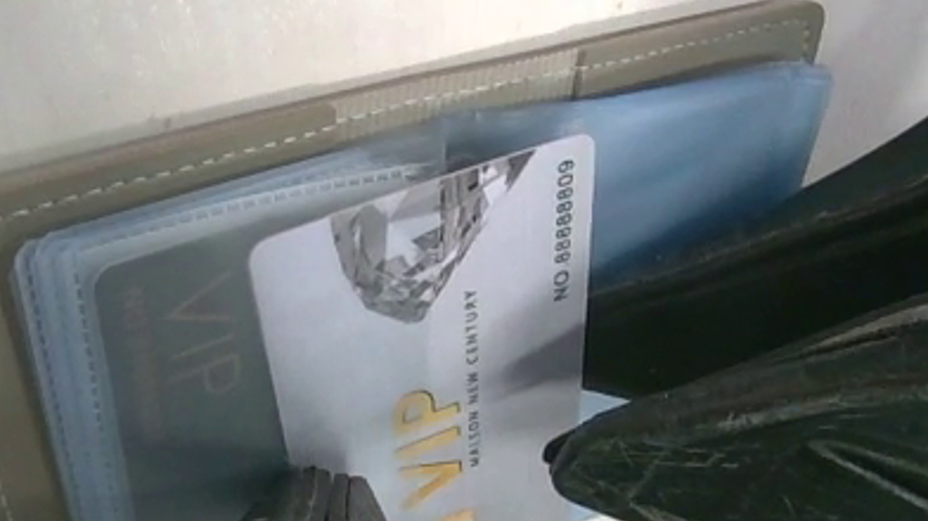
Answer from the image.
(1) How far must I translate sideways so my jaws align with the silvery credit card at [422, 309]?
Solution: It comes to 0.014 m to the right.
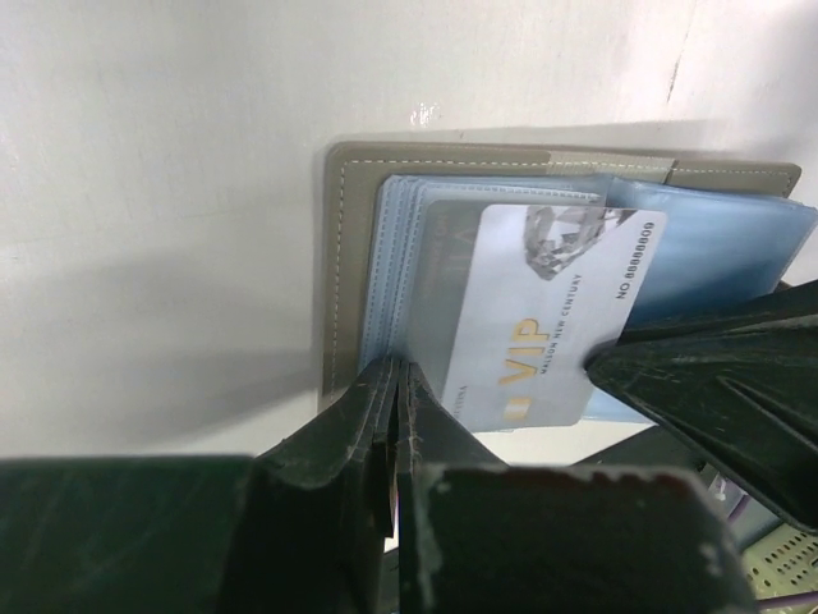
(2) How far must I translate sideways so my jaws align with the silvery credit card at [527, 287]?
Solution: It comes to 0.036 m to the right.
